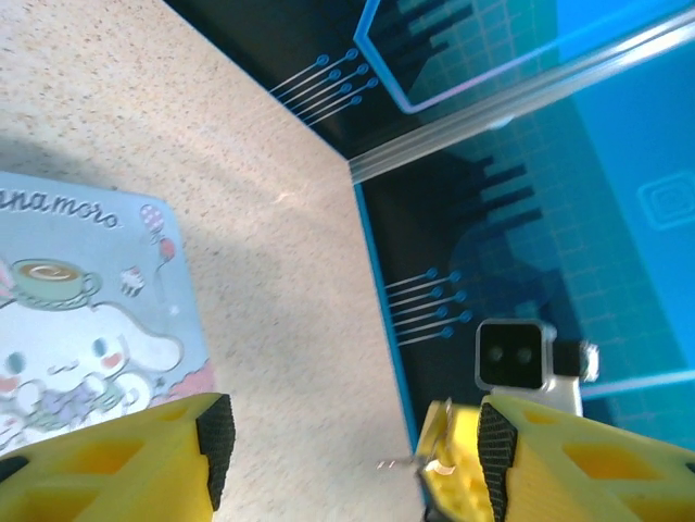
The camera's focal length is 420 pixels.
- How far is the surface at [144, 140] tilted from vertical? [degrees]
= 90
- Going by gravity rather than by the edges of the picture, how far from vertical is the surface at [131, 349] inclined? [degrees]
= 89
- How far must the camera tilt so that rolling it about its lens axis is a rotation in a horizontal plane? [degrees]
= 67
